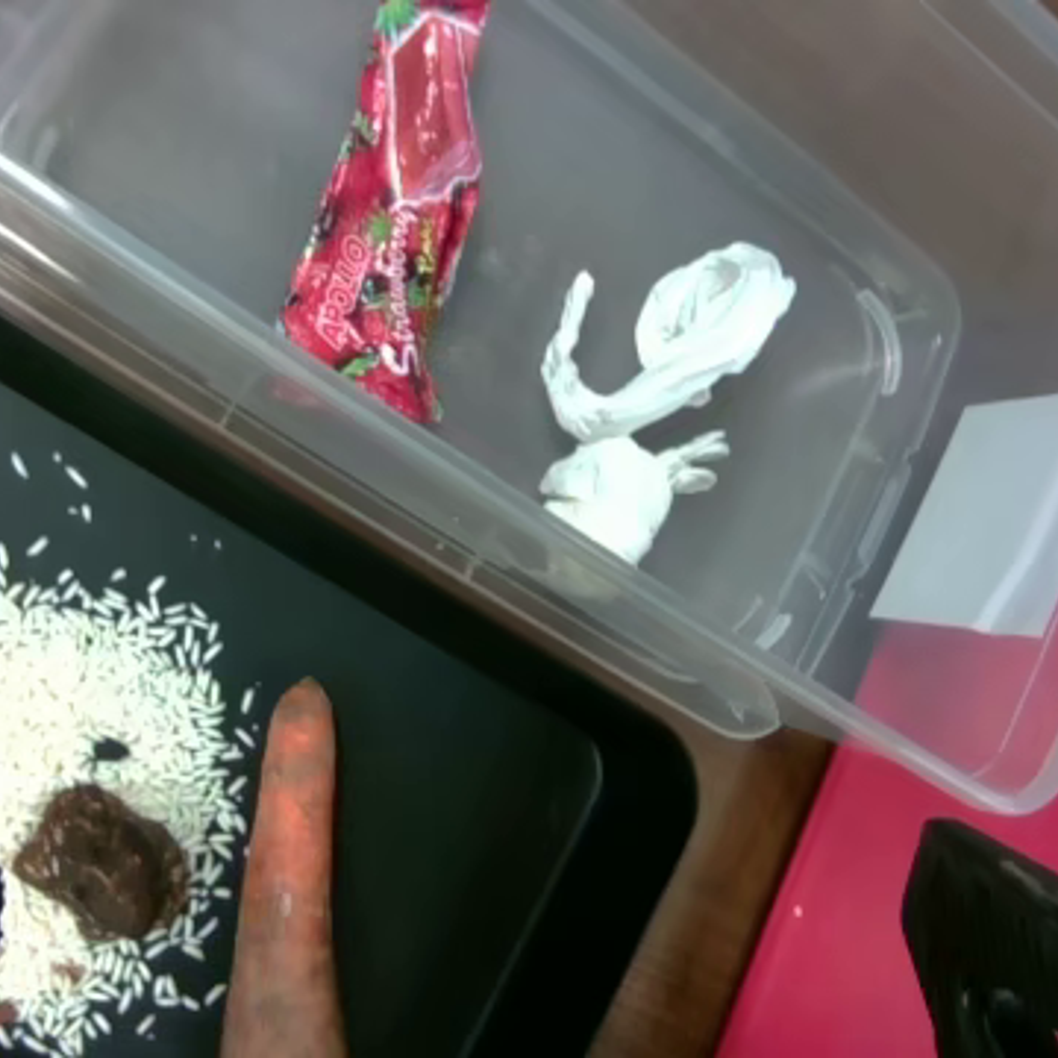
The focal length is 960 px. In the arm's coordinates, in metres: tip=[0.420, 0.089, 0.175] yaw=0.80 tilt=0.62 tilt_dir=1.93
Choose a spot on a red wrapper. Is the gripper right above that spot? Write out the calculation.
Red wrapper: pixel (374, 274)
Spot straight below the gripper: (260, 709)
Gap right in the image ≈ 0.027 m
Gap up in the image ≈ 0.124 m
Image right, in the arm's axes = (cos(yaw), sin(yaw)) = (cos(0.80), sin(0.80)) = (0.697, 0.717)
Image up, in the arm's axes = (-sin(yaw), cos(yaw)) = (-0.717, 0.697)
Move = gap right · image right + gap up · image up = 0.027 · (0.697, 0.717) + 0.124 · (-0.717, 0.697) = (-0.070, 0.106) m
Target = tip + move = (0.420, 0.089) + (-0.070, 0.106) = (0.350, 0.195) m
Length of the move = √((-0.070)² + 0.106²) = 0.127 m
Lined up (within 0.02 m)? 0.127 ≥ 0.02, so no
